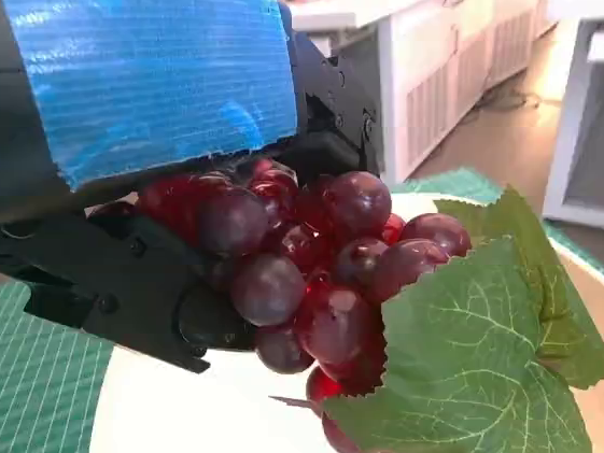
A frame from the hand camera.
- How far off is pixel [601, 392] from pixel [101, 347]?
[a] 0.294 meters
[b] 0.461 meters
[c] 0.188 meters
- [a]
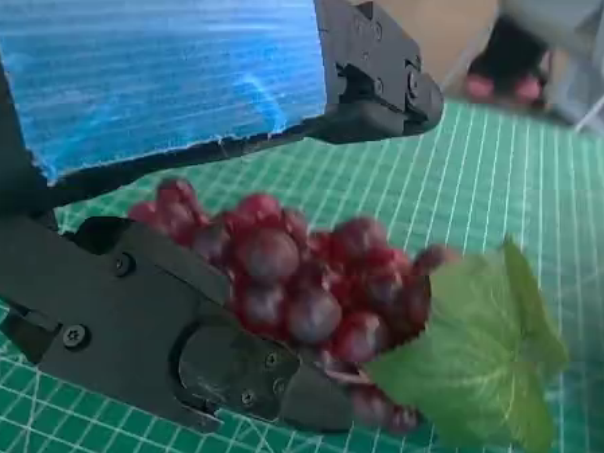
- How far off is pixel [93, 425] from pixel [440, 452]?
[a] 0.123 meters
[b] 0.066 meters
- [a]
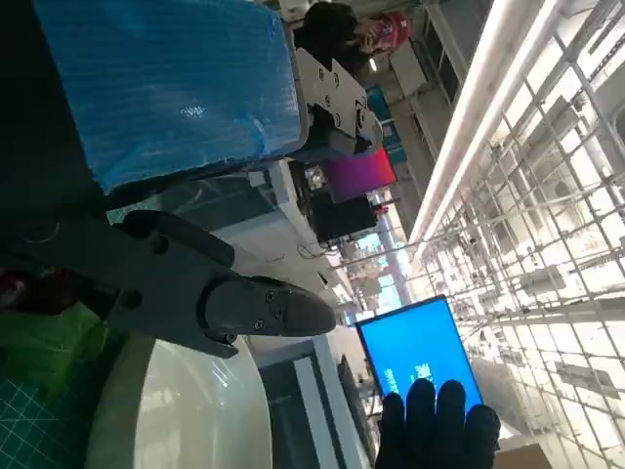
- How far off is pixel [393, 19] from pixel [135, 398]?
[a] 9.035 meters
[b] 2.051 meters
[c] 4.304 meters
[d] 18.964 meters
- [b]
